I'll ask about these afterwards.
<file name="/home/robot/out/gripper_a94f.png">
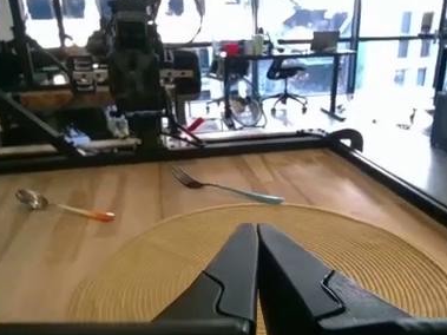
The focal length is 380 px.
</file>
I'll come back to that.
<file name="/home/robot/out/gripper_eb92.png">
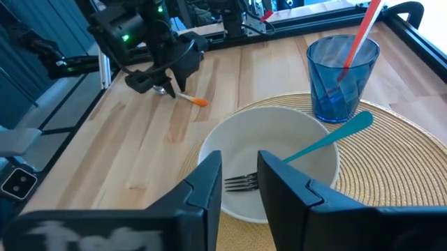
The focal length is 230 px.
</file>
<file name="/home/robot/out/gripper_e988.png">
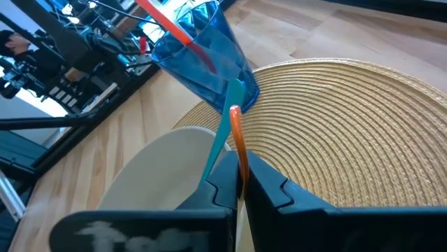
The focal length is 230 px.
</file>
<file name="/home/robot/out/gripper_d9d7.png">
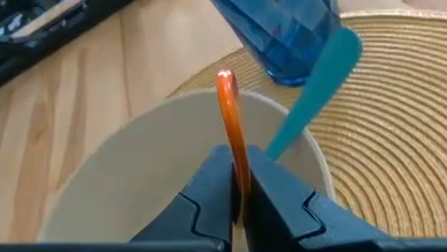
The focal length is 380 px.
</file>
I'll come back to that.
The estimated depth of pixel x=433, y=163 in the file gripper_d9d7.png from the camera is 20.9 cm.
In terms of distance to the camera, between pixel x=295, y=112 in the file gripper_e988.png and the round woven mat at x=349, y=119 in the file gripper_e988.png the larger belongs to pixel x=295, y=112 in the file gripper_e988.png.
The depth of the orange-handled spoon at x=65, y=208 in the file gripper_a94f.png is 55.5 cm.
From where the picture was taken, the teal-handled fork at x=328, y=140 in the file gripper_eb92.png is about 26.8 cm away.
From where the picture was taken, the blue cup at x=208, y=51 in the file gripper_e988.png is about 21.7 cm away.
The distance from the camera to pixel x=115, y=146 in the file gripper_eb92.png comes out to 45.1 cm.
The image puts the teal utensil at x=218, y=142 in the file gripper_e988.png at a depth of 17.9 cm.
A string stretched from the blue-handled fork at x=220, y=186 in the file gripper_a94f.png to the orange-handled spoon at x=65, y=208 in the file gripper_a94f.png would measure 23.2 cm.
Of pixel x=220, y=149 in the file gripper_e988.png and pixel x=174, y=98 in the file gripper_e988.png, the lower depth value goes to pixel x=220, y=149 in the file gripper_e988.png.
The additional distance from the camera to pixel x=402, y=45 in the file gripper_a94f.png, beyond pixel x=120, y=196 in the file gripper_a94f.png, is 384.1 cm.
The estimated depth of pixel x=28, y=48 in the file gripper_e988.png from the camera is 153.7 cm.
